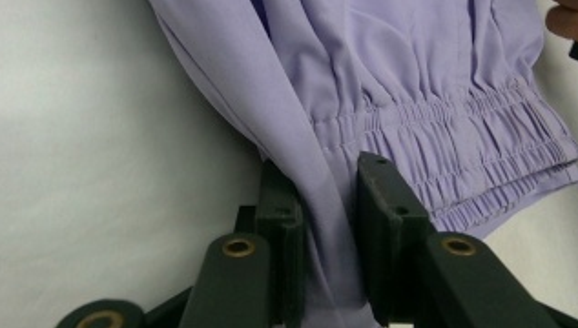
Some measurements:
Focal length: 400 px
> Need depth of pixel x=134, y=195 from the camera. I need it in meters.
0.103 m
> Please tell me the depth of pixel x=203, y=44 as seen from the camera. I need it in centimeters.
8.1 cm
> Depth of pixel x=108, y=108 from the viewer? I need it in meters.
0.103 m
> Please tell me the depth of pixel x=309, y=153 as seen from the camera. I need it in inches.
3.4 in
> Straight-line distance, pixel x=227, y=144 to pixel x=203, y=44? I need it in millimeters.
44 mm
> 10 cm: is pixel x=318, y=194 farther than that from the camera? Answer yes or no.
no
